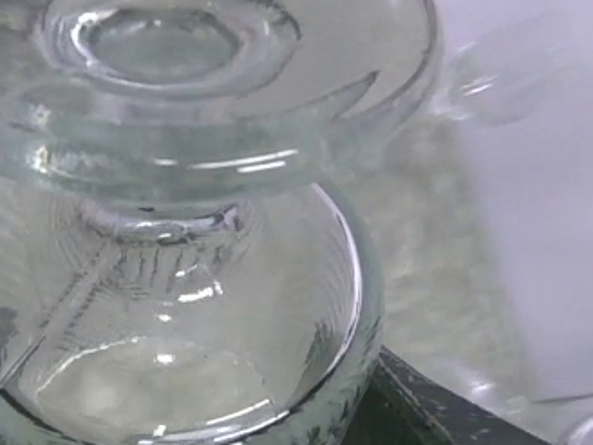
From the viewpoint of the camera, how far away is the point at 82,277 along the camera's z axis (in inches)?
4.42

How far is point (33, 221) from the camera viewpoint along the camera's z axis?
11.0 cm

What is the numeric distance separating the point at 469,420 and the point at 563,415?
837 mm

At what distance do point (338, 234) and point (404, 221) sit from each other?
61.0cm

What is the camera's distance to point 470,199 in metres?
0.853

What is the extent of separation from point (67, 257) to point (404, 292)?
0.589 metres

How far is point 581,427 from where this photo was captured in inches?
33.33

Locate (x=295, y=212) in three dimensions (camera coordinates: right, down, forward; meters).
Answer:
(0.000, -0.002, 0.115)

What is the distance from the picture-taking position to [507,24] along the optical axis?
860 mm

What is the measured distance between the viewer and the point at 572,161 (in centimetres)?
82.9

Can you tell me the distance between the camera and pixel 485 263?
2.735 feet

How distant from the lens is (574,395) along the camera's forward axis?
84.7cm

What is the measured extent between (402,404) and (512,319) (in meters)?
0.788

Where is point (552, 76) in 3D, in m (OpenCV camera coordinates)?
(0.280, -0.161, 0.836)

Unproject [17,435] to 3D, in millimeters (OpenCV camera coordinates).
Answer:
(-40, 31, 96)

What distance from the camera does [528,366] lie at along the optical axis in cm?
84.4
